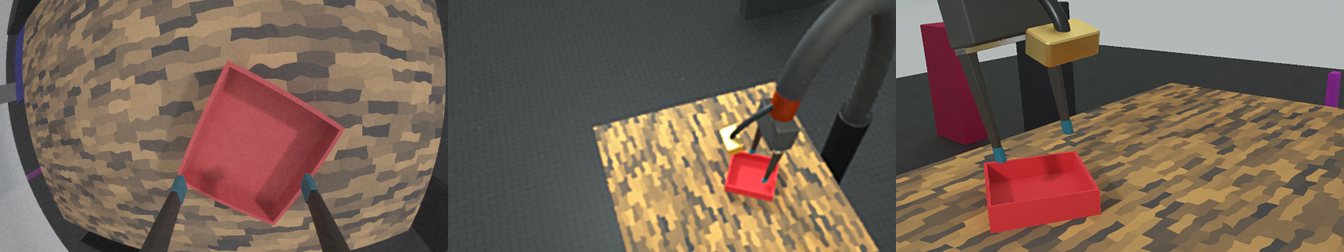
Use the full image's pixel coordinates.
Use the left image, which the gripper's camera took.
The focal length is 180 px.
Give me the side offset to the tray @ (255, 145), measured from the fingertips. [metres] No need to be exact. 0.01 right
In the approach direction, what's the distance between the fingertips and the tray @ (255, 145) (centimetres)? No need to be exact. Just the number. 5
